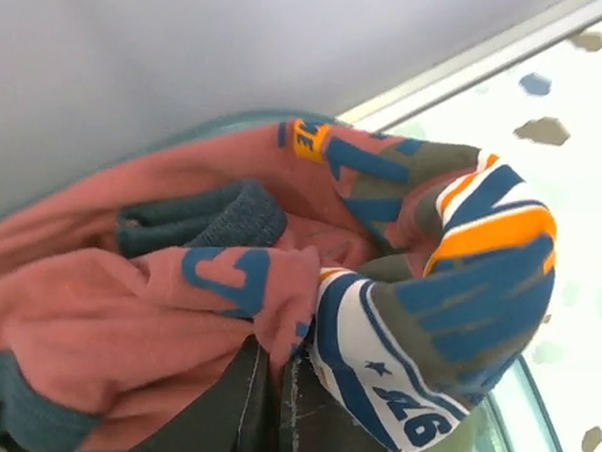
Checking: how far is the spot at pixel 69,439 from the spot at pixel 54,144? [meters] 0.138 m
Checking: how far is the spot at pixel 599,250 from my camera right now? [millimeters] 256 mm
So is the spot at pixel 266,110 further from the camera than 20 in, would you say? Nope
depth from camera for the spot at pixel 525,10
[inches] 11.4 in
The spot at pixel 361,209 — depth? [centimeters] 16.3 cm
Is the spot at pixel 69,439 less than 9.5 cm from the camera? Nope
